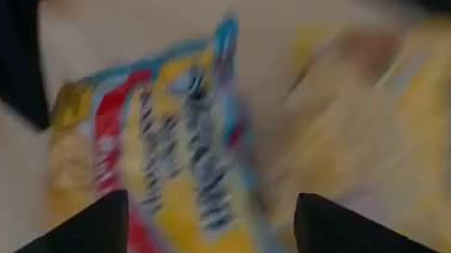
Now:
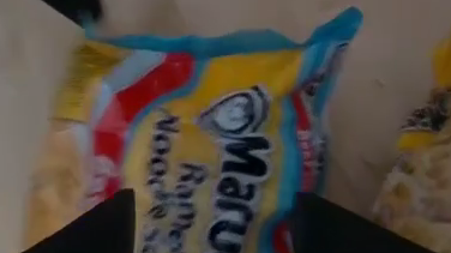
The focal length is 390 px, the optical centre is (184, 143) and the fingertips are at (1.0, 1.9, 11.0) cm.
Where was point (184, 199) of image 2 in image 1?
[168, 134]
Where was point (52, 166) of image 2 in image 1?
[66, 157]
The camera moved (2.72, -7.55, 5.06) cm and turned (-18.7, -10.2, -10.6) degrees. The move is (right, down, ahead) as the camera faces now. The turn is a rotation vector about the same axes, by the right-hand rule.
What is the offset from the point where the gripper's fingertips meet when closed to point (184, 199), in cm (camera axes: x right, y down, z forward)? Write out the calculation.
Match in image 1: (168, 134)
Lens distortion: small
Corrected for the turn = (168, 134) rotated by (18.7, 10.2, 10.6) degrees = (254, 4)
Shift in y = 4 - 199 = -195 px
Pixels from centre = 4 - 143 = -139 px
Depth = (focal length * move down - pixels from centre * move ahead) / shift = (390 * (-7.55) - (-139) * 5.06) / (-195) = (-2944.5 - (-703.34)) / (-195) = -2241.16 / (-195) = 11.5 cm
Right of the camera = (x - centre x) * depth / focal length = (184 - 184) * 11.5 / 390 = 0.0 cm
Down from the camera = (y - centre y) * depth / focal length = (199 - 143) * 11.5 / 390 = 1.7 cm
Offset = (right, down, depth) - fingertips = (0.0, 1.7, 11.5) - (1.0, 1.9, 11.0) = (-1.0, -0.2, 0.5) cm
Between the fingers? maybe
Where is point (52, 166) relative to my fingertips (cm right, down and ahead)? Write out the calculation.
Match in image 1: (66, 157)
Lens distortion: small
Corrected for the turn = (66, 157) rotated by (18.7, 10.2, 10.6) degrees = (146, 12)
Shift in y = 12 - 166 = -154 px
Pixels from centre = 12 - 143 = -131 px
Depth = (focal length * move down - pixels from centre * move ahead) / shift = (390 * (-7.55) - (-131) * 5.06) / (-154) = (-2944.5 - (-662.86)) / (-154) = -2281.64 / (-154) = 14.8 cm
Right of the camera = (x - centre x) * depth / focal length = (52 - 184) * 14.8 / 390 = -5.0 cm
Down from the camera = (y - centre y) * depth / focal length = (166 - 143) * 14.8 / 390 = 0.9 cm
Offset = (right, down, depth) - fingertips = (-5.0, 0.9, 14.8) - (1.0, 1.9, 11.0) = (-6.0, -1.0, 3.8) cm
Between the fingers? no
